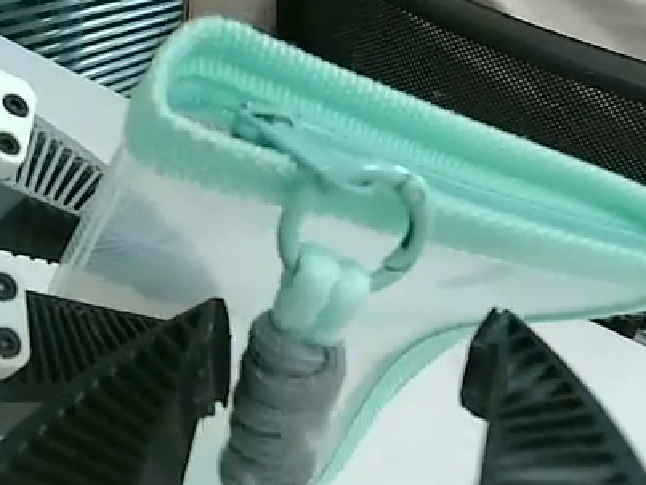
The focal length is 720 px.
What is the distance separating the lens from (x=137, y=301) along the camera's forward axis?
6.78 inches

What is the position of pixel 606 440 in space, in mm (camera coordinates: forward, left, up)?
(107, -40, -28)

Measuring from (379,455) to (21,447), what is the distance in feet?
1.01

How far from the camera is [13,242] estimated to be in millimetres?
167

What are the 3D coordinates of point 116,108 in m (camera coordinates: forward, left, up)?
(0.572, 0.168, 0.109)

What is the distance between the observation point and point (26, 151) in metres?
0.17

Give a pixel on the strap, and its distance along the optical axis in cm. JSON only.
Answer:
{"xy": [281, 424], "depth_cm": 14.4}

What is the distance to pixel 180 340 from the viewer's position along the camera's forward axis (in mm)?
118

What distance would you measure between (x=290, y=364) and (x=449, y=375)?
0.31m

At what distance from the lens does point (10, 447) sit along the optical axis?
0.289 ft

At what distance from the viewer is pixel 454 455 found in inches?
15.37

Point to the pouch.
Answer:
(464, 207)

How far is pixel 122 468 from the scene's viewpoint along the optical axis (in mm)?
96

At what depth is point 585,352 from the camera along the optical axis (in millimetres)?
488
